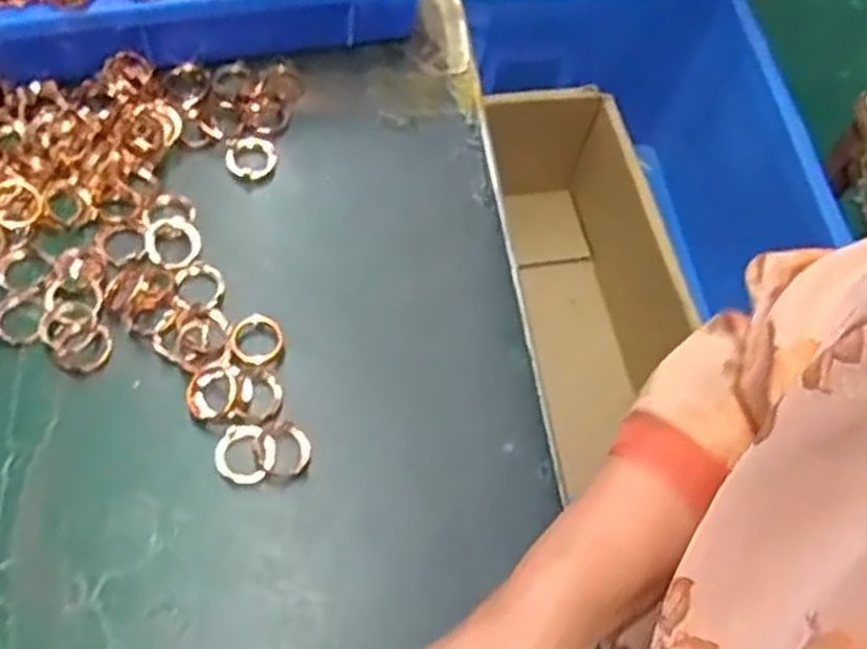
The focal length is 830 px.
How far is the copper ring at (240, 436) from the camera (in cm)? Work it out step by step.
Opposite edges: (214, 454), (276, 454)
Physical size ≈ 3.0 cm
Size in pixels = 276 - 214 = 62 px
Depth = focal length * physical size / size in pixels = 830 * 3.0 / 62 = 40.2 cm
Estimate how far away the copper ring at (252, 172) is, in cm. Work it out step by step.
Opposite edges: (225, 158), (277, 158)
Physical size ≈ 3.1 cm
Size in pixels = 277 - 225 = 52 px
Depth = focal length * physical size / size in pixels = 830 * 3.1 / 52 = 49.5 cm
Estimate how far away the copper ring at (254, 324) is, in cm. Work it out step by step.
Opposite edges: (228, 341), (284, 341)
Physical size ≈ 2.9 cm
Size in pixels = 284 - 228 = 56 px
Depth = focal length * physical size / size in pixels = 830 * 2.9 / 56 = 43.0 cm
